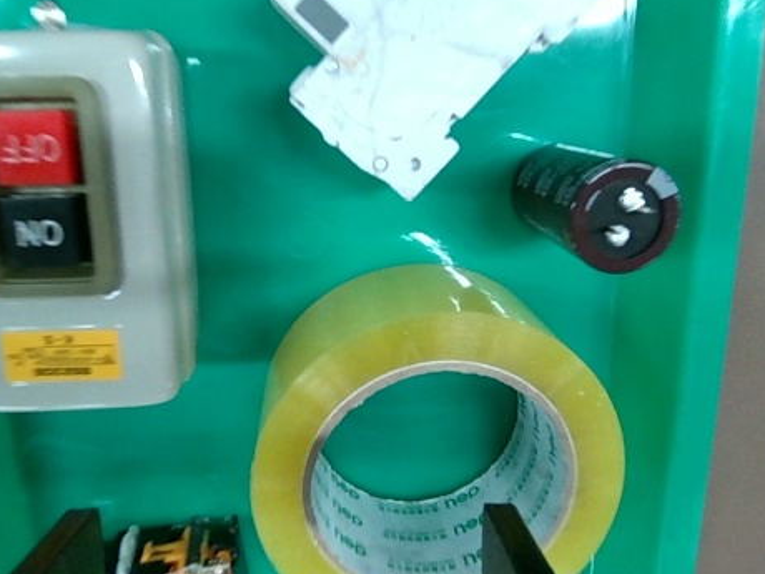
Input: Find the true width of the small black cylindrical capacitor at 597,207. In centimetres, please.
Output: 2.8 cm.
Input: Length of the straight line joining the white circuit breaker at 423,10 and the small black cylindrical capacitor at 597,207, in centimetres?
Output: 6.7 cm.
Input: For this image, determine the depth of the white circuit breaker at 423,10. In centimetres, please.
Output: 16.4 cm.
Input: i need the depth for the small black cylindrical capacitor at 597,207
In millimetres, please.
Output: 166 mm.
